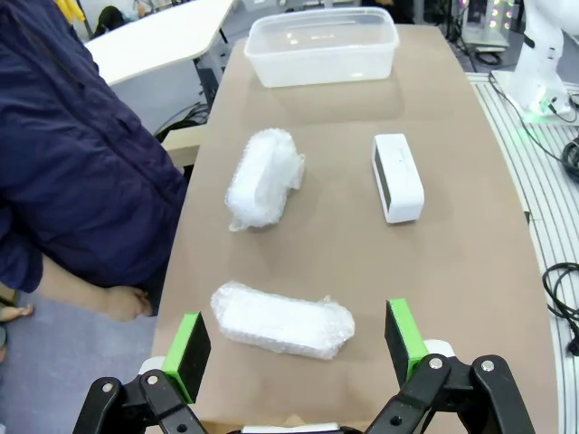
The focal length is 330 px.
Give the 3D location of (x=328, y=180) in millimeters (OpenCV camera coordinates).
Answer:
(61, -71, 552)

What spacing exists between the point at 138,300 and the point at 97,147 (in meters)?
0.372

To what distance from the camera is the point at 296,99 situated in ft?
2.213

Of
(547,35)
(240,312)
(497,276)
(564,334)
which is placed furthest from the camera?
(547,35)

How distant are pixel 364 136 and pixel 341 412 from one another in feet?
1.521

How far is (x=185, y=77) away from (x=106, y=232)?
7.594 ft

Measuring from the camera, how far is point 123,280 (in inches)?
25.99

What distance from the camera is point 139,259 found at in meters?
0.654

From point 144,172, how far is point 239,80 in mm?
328

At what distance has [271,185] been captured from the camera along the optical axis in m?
0.488

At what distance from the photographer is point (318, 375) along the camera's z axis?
1.302 feet

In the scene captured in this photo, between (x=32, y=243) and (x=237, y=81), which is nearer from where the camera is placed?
(x=32, y=243)

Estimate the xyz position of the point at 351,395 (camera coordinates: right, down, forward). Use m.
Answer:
(0.075, 0.221, 0.376)

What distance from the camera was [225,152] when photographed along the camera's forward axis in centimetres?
62.9

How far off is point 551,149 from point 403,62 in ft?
1.508

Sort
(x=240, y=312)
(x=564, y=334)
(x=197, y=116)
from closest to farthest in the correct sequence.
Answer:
1. (x=240, y=312)
2. (x=564, y=334)
3. (x=197, y=116)

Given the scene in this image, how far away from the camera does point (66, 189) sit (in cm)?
47.2

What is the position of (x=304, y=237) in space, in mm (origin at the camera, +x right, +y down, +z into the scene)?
(18, 23, 505)

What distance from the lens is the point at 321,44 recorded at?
767mm

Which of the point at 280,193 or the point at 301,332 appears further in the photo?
the point at 280,193

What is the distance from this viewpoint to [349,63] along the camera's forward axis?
24.53 inches

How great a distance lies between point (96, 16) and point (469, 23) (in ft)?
12.922

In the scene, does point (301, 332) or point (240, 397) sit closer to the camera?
point (301, 332)
